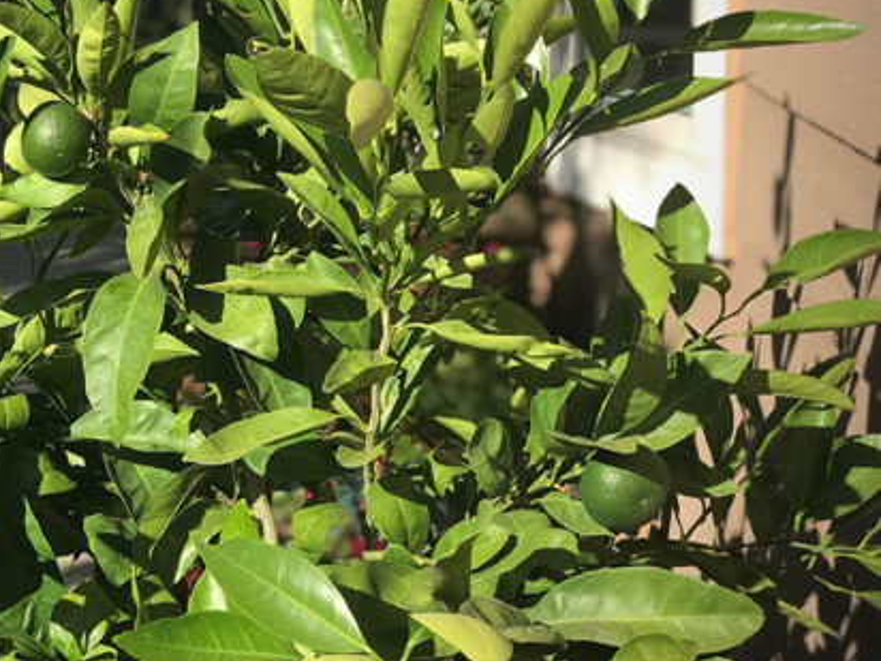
[request] Estimate the true distance between the point at <112, 84> and the green citrus fruit seen at <625, 490>.
[reply] My estimate is 28.2 centimetres.
[request] At what distance from the camera does the green citrus fruit seen at <625, 490> appear?
[reply] 112.0 centimetres from the camera.
[request] Please estimate how far the green leaf seen at <646, 608> lies from the point at <60, 127>.
[reply] My estimate is 31.6 centimetres.
